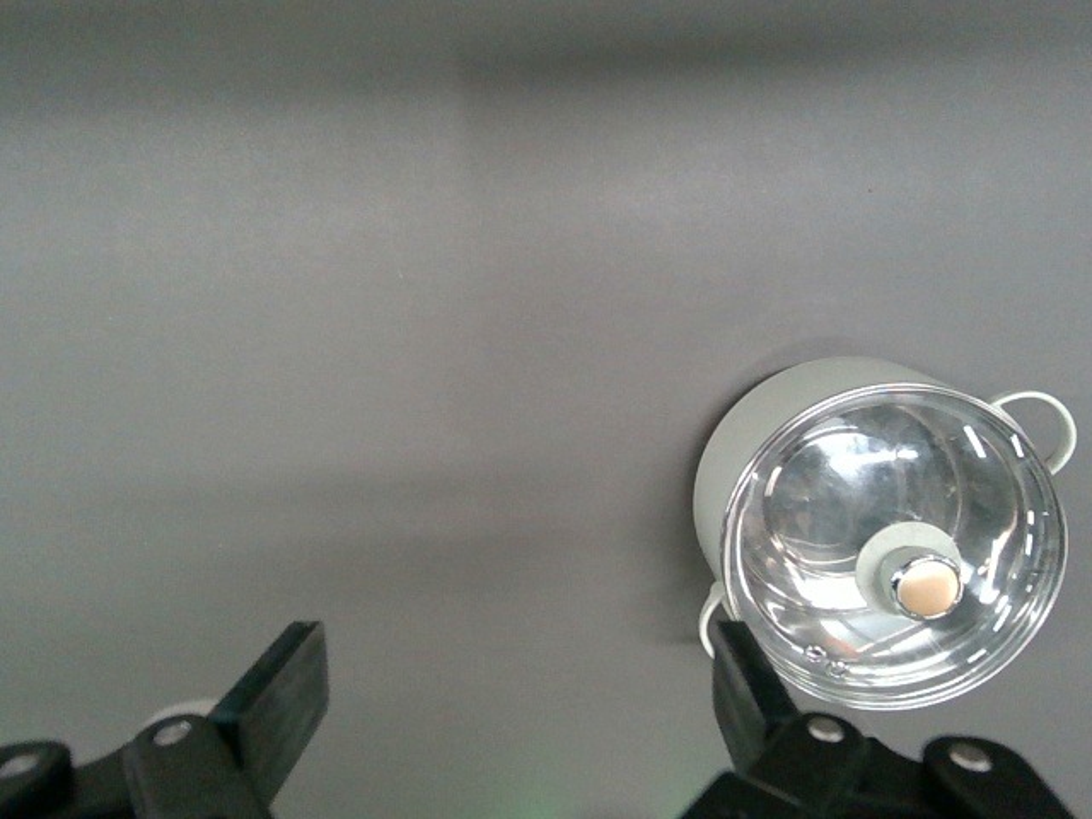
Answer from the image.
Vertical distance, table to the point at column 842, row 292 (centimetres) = 0
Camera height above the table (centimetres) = 59
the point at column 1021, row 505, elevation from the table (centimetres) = 10
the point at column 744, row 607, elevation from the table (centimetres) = 14
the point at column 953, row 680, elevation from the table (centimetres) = 14
